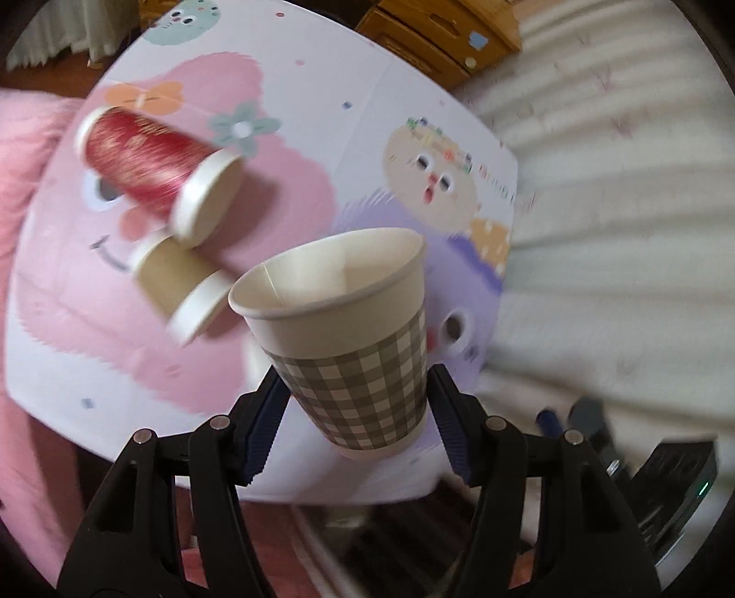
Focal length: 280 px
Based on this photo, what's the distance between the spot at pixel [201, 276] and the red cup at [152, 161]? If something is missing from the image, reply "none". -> 3.9 in.
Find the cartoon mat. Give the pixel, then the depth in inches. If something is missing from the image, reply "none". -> [322, 92], 11.9 in
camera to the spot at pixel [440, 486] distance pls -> 17.3 in.
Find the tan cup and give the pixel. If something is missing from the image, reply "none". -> [182, 288]
